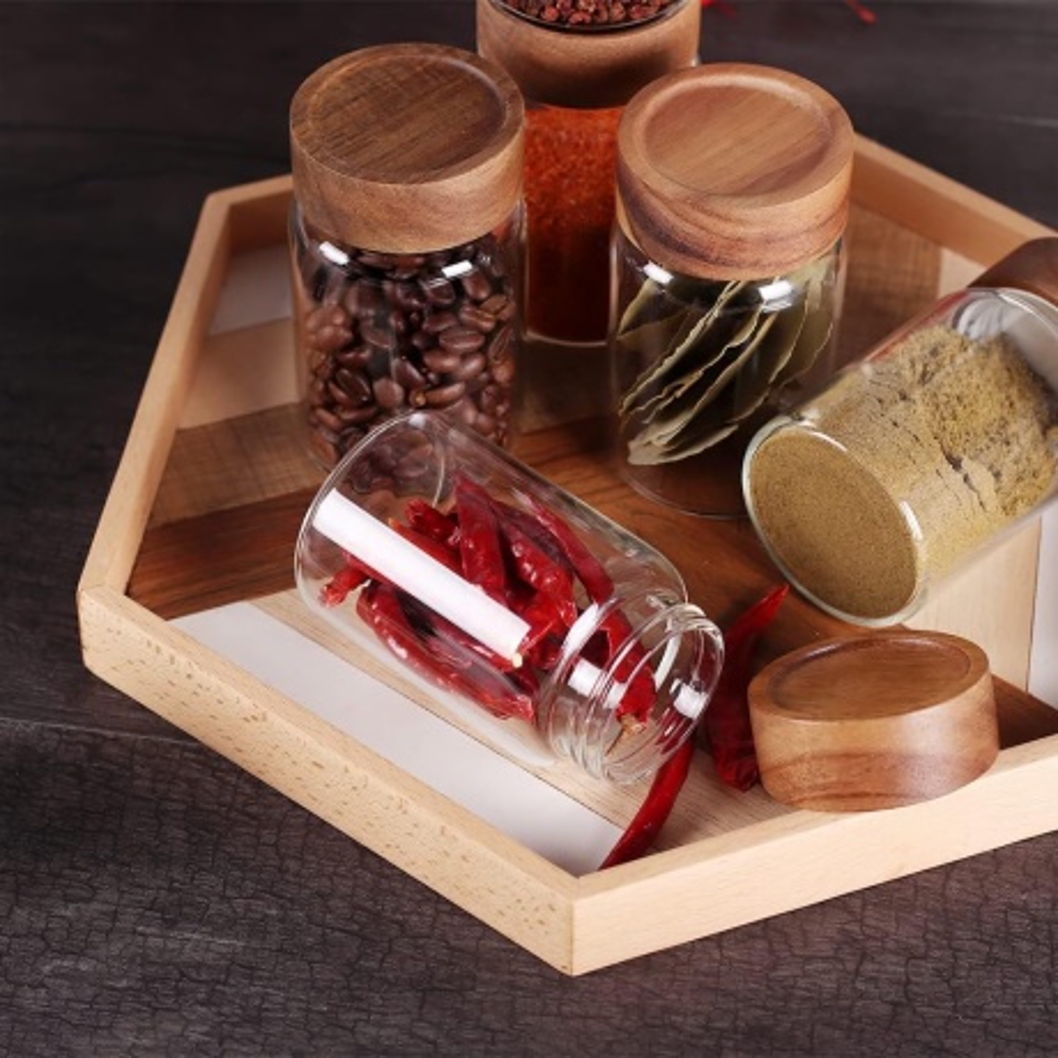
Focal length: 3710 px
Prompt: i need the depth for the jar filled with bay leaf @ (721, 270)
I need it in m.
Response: About 0.970 metres.

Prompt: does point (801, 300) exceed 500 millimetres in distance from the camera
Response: Yes.

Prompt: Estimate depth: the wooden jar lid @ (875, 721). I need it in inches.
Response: About 36.4 inches.

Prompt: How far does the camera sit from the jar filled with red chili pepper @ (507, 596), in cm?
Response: About 95.1 centimetres.

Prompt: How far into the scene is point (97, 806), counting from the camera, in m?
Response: About 0.985 metres.

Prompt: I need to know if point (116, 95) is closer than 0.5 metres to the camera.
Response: No.

